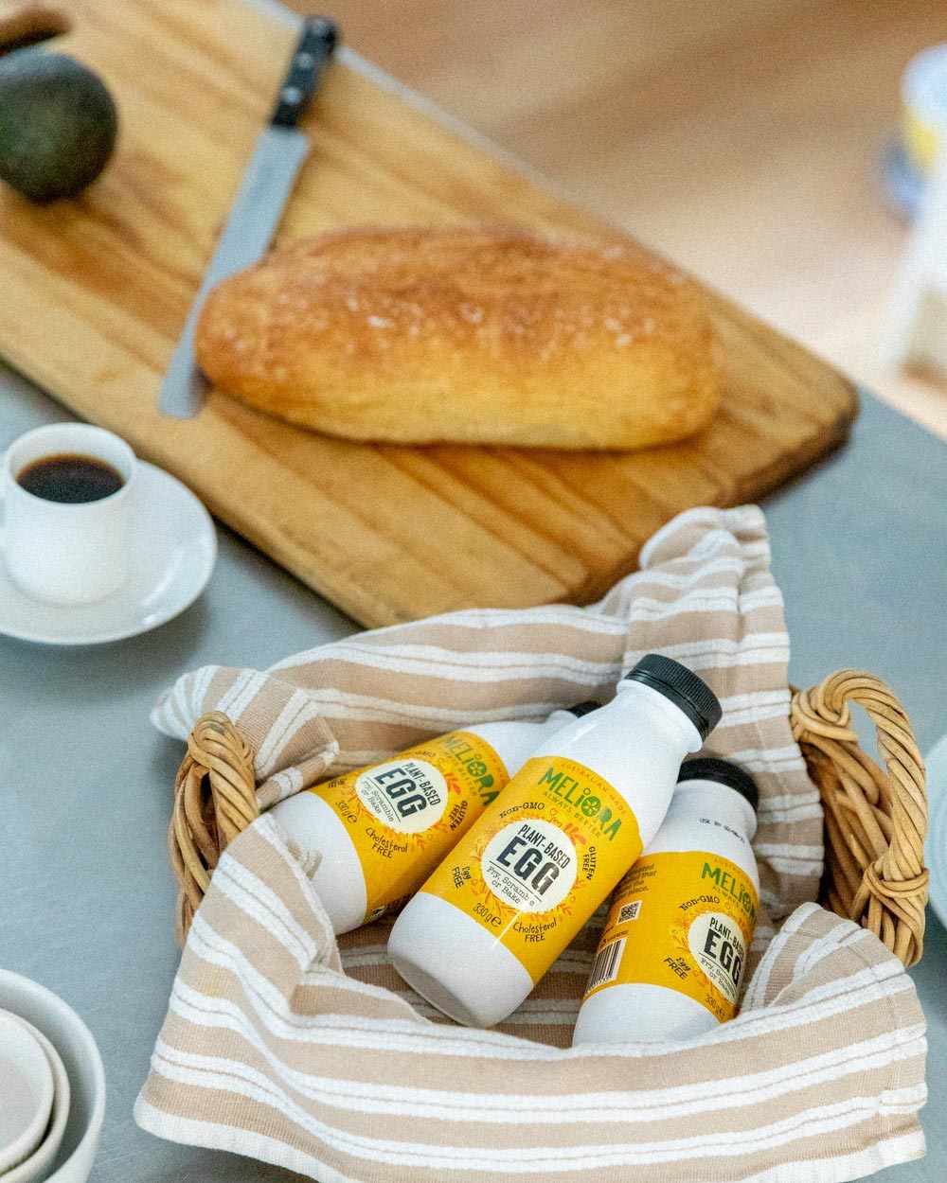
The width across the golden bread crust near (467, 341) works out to 0.114 m.
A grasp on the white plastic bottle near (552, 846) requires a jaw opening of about 0.057 m.
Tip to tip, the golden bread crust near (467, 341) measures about 0.279 m.
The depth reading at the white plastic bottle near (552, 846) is 0.858 m.
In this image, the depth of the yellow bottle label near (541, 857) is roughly 0.856 m.
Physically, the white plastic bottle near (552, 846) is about 0.164 m in length.
